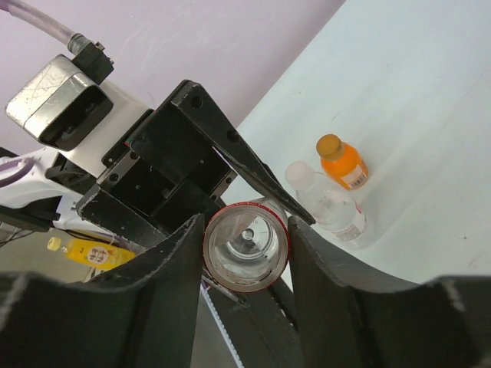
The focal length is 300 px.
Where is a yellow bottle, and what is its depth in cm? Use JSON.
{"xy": [103, 256], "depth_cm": 76.3}
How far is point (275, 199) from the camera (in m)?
0.211
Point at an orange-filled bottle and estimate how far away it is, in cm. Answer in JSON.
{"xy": [341, 161], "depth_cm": 48.3}
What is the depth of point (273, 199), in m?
0.211
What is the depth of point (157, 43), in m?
0.670
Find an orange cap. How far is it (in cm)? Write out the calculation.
Pixel: (330, 147)
Endpoints: (320, 138), (339, 157)
Size in pixels = sqrt((339 - 320)^2 + (157 - 138)^2) = 27 px
Physical size ≈ 4.4 cm
Distance = focal length * physical size / size in pixels = 300 * 4.4 / 27 = 48.9 cm
